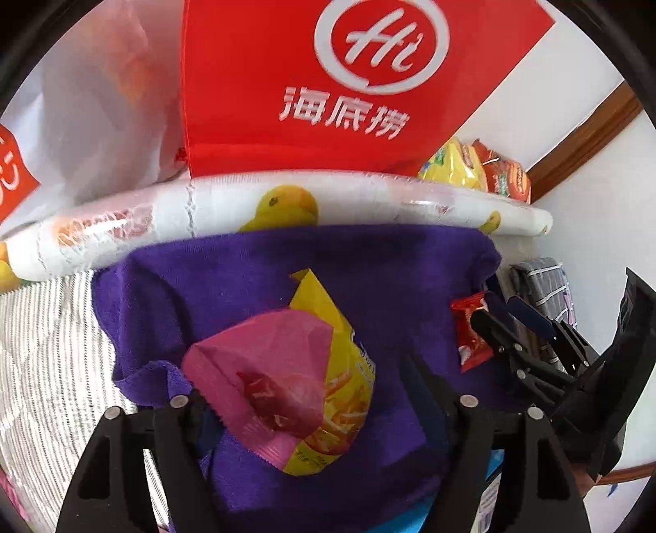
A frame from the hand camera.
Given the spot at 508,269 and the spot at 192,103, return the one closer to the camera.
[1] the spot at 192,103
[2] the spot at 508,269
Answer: [1] the spot at 192,103
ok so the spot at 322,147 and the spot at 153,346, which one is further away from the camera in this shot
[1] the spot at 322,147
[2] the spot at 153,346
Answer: [1] the spot at 322,147
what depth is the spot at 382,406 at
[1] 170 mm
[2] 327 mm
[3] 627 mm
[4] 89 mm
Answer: [1] 170 mm
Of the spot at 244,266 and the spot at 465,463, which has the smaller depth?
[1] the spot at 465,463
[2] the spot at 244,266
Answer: [1] the spot at 465,463
